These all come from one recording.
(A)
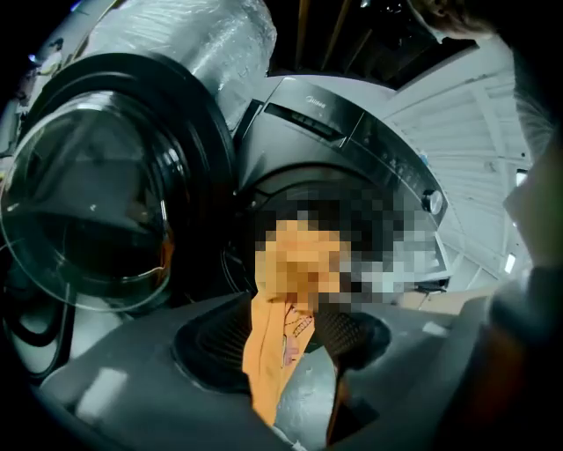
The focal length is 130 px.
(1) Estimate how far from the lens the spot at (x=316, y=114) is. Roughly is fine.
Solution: Estimated at 9 inches.
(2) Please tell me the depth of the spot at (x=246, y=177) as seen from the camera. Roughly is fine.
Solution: The depth is 11 inches.
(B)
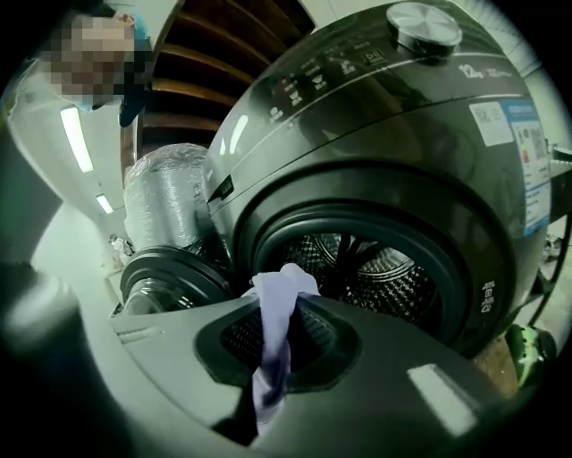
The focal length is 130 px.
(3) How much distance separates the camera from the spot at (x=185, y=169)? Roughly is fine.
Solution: About 17 inches.
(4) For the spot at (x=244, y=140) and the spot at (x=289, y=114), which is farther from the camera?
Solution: I think the spot at (x=244, y=140).
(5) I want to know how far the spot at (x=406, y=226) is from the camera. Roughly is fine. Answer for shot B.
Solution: 4 inches from the camera.
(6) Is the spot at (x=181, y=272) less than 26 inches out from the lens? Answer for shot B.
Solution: yes
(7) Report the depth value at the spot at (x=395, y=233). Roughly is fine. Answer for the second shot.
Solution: 4 inches or so.
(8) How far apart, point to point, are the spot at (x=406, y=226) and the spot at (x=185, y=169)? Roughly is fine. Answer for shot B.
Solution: About 25 inches.
